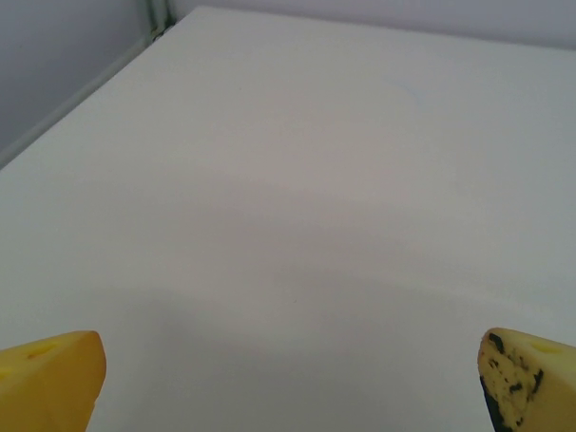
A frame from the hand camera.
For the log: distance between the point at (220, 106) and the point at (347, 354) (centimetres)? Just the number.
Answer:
21.3
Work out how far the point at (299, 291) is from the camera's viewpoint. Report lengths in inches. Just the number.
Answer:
7.2
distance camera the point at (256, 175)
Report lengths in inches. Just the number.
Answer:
9.5
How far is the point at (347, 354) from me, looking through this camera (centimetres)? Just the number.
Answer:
16.3
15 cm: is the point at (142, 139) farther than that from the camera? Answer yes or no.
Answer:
yes
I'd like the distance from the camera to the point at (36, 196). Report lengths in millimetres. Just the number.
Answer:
225
